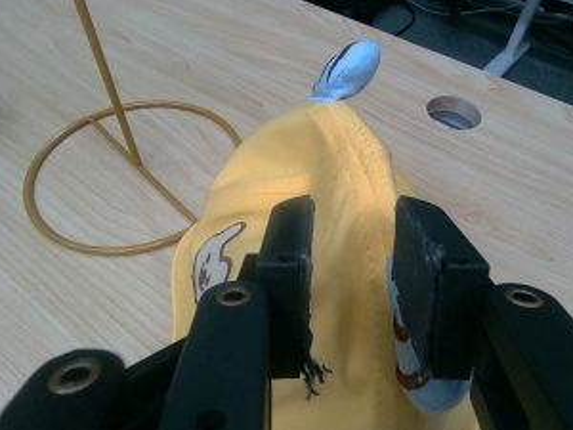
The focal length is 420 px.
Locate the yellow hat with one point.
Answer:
(342, 165)

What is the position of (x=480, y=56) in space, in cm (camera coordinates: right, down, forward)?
(73.0, -59.7, 151.0)

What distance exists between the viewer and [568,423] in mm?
45

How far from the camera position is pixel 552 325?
0.061m

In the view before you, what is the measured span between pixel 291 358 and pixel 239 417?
32 mm

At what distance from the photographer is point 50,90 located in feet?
1.283

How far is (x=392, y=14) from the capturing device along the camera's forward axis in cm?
170.1

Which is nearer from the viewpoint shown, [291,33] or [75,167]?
[75,167]

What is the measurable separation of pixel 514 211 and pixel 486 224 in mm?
29

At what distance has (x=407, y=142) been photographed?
1.134 ft

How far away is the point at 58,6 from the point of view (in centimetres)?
49.0

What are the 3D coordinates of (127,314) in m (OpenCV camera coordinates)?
(-0.094, 0.059, 0.252)

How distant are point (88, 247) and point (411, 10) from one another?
5.995 feet

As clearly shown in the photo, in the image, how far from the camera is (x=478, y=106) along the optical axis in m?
0.378

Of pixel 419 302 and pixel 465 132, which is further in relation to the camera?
pixel 465 132

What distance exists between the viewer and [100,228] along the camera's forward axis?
29.1 centimetres

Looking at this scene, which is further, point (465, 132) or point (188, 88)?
point (188, 88)

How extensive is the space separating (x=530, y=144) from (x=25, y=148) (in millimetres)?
418
